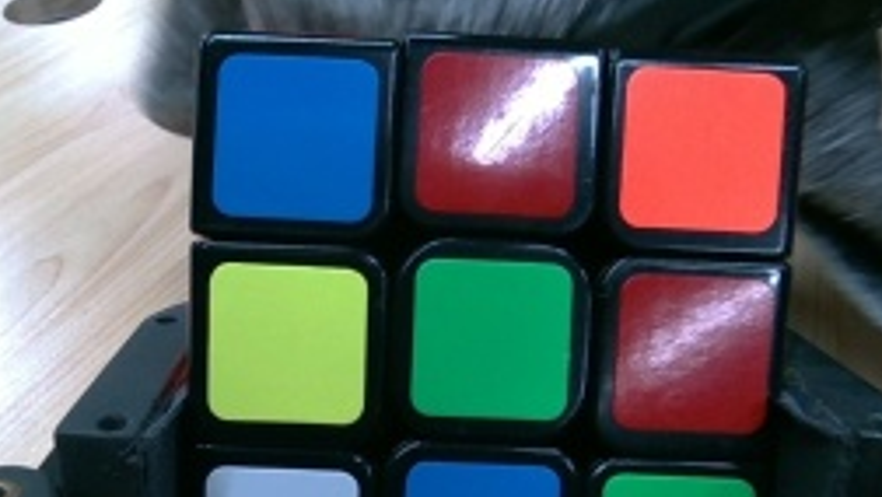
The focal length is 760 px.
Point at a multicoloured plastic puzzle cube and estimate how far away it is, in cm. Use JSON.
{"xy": [495, 208], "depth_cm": 7.9}
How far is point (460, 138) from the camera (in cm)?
7.8
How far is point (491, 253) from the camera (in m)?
0.079
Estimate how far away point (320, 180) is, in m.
0.080
